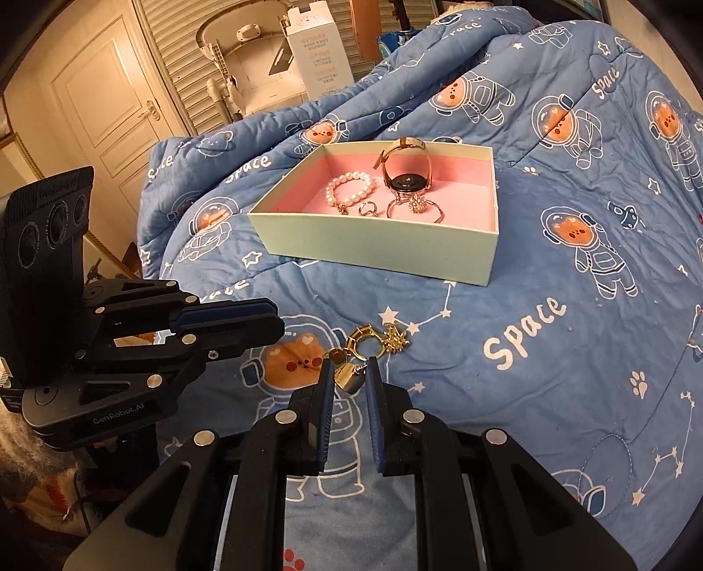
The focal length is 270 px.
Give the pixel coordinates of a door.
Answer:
(110,110)

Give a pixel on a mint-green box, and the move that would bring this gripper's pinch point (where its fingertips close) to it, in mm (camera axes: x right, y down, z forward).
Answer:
[374, 251], offset (15, -69, 64)

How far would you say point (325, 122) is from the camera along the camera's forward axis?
336mm

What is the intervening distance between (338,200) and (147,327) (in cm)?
22.6

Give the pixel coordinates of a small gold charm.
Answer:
(347, 378)

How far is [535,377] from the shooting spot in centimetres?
12.7

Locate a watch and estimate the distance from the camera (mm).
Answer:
(406, 173), 280 mm

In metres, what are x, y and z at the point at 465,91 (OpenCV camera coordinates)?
(0.143, -0.256, 0.242)

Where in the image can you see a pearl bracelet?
[349,188]

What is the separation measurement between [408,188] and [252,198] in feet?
0.637

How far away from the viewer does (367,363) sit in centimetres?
11.8

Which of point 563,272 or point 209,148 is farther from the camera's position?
point 209,148

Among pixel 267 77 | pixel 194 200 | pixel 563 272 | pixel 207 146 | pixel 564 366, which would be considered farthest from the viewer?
pixel 267 77

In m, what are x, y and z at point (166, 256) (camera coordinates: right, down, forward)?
(-0.264, -0.057, 0.316)

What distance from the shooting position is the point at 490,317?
0.160 m

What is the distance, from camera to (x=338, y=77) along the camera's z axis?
464 mm

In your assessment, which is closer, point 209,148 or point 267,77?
point 209,148

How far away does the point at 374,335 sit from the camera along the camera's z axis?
172 mm

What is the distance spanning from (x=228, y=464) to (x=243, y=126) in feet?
1.336

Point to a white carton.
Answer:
(319, 52)

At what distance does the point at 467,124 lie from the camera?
0.274 m

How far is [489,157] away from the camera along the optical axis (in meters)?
0.220

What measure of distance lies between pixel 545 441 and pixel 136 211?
260.7 centimetres
